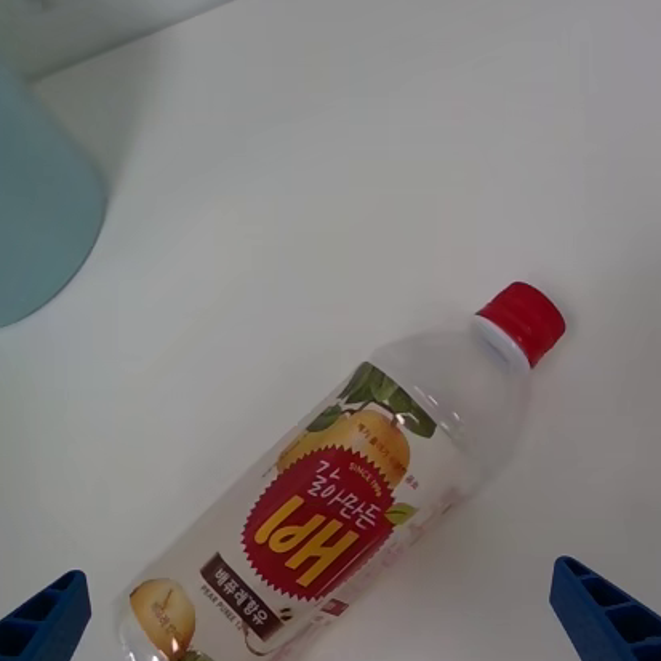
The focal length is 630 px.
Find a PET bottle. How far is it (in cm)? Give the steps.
Location: (340, 504)
Opposite edges: (289, 431), (402, 551)
Size in the image = sqrt((402 - 289)^2 + (551 - 431)^2) = 165 px
Real size ≈ 6.4 cm
Depth = focal length * real size / size in the image = 630 * 6.4 / 165 = 24.4 cm
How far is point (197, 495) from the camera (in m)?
0.313
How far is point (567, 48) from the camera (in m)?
0.331
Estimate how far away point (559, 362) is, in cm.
27.8
